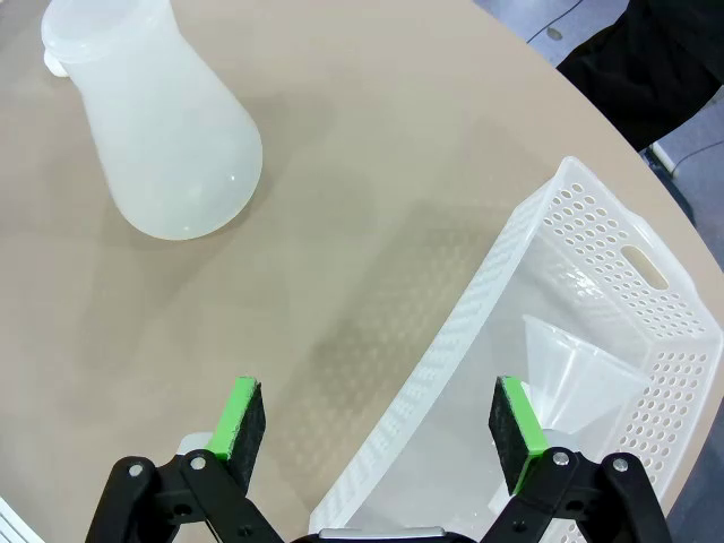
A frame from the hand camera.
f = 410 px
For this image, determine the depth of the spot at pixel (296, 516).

23.9 cm

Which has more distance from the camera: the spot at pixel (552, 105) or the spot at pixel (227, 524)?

The spot at pixel (552, 105)

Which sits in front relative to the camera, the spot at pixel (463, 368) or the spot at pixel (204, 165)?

The spot at pixel (204, 165)

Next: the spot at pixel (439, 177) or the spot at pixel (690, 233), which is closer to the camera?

The spot at pixel (439, 177)

